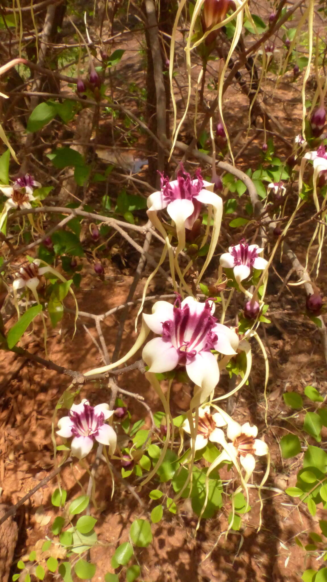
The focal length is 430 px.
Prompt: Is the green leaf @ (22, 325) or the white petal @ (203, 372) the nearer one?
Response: The white petal.

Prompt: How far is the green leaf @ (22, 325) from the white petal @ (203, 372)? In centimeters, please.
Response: 9.7 cm.

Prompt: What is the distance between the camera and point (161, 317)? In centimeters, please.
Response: 17.6 cm.

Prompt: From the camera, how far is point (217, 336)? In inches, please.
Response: 6.9 in.

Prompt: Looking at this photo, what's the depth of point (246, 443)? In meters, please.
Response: 0.269 m.

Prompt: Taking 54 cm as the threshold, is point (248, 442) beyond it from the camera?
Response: No.

